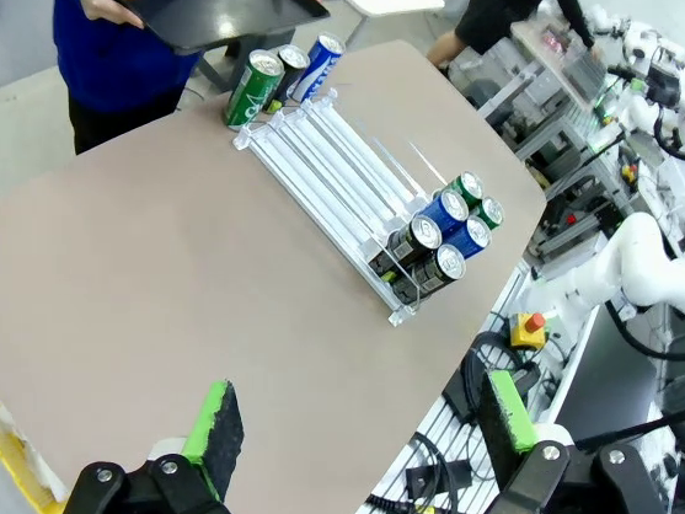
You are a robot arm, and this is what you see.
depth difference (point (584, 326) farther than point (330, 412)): 57 centimeters
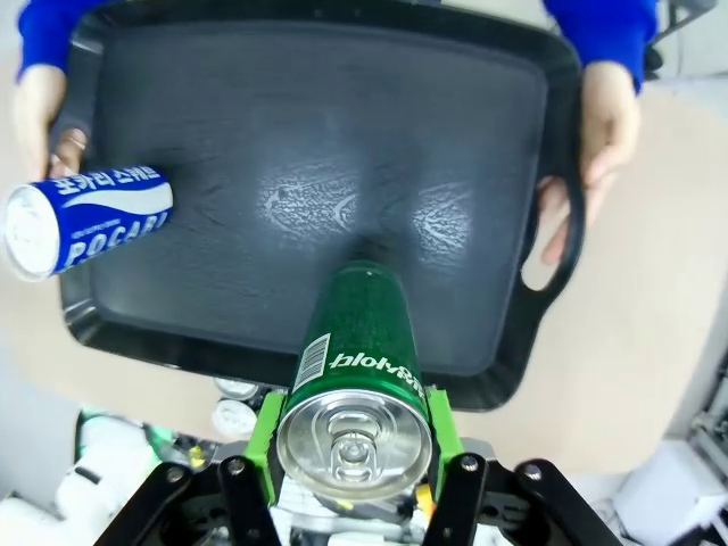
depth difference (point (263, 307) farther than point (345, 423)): 20 centimeters
